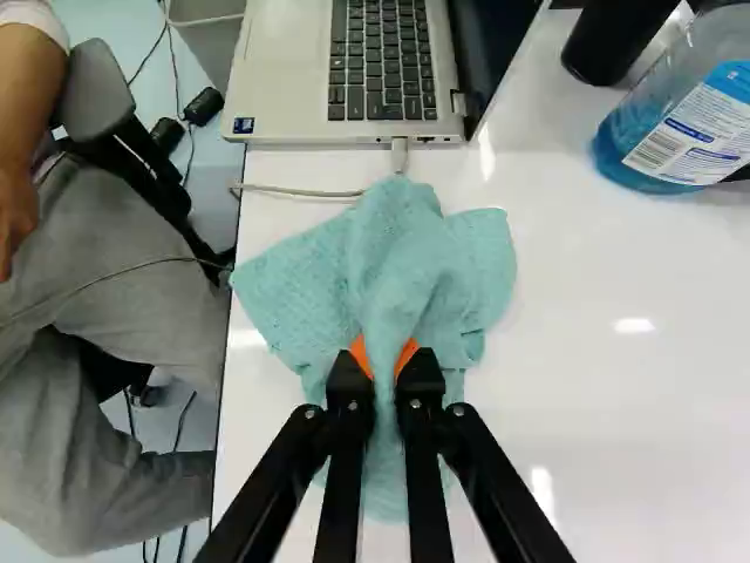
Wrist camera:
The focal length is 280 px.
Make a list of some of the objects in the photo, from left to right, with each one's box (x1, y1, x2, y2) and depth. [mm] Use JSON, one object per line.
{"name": "black office chair", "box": [53, 39, 233, 402], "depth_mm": 340}
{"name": "black power adapter", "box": [150, 117, 185, 156], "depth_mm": 1128}
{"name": "black power adapter", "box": [184, 87, 224, 127], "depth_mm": 1178}
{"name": "silver laptop", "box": [221, 0, 546, 147], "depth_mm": 266}
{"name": "white usb cable", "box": [230, 137, 409, 198], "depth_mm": 247}
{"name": "black cylindrical container", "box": [561, 0, 680, 86], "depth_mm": 250}

